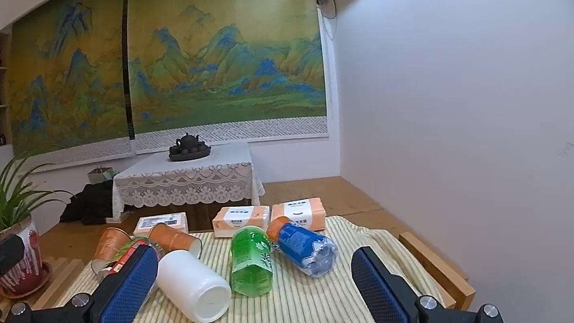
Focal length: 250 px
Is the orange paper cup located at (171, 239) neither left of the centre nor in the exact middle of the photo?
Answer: no
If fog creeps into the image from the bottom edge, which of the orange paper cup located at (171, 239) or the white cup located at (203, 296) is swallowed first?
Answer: the white cup
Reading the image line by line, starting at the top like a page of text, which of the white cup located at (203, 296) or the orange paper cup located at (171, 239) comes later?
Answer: the white cup
